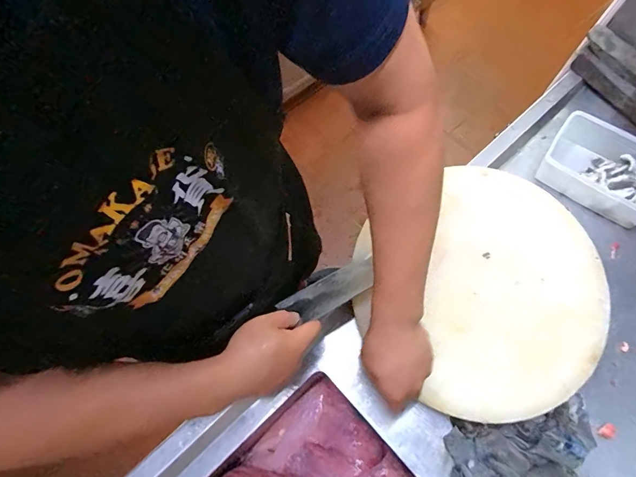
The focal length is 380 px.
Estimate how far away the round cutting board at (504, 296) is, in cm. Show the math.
Edge pixels: (504, 171), (504, 424)
Actual size ≈ 38.6 cm
Apparent size = 424 - 171 = 253 px
Distance from the camera = focal length · actual size / apparent size = 380 · 38.6 / 253 = 58.0 cm
